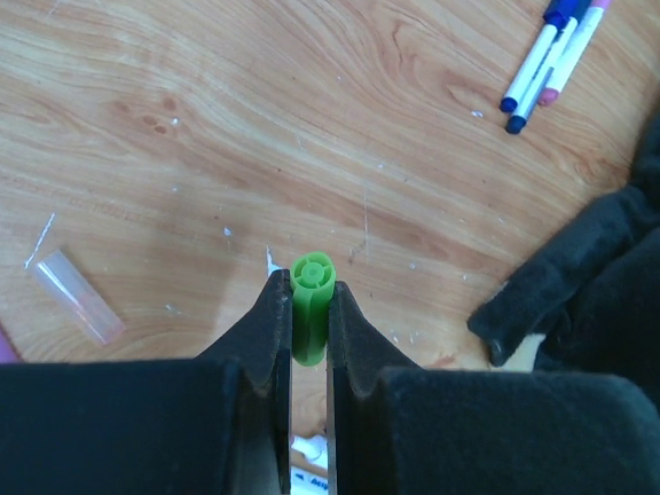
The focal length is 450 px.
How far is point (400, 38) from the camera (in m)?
0.243
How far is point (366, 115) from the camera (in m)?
0.231
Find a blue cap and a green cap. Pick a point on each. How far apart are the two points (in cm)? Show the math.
Blue cap: at (564, 4), depth ≈ 29.4 cm
Green cap: at (312, 273), depth ≈ 11.8 cm
Gap in the image plane ≈ 23.3 cm
Depth gap = 29.4 - 11.8 = 17.6 cm
Total distance = √(gap in the image plane² + depth gap²) = √(23.3² + 17.6²) = 29.2 cm
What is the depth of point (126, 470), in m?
0.030
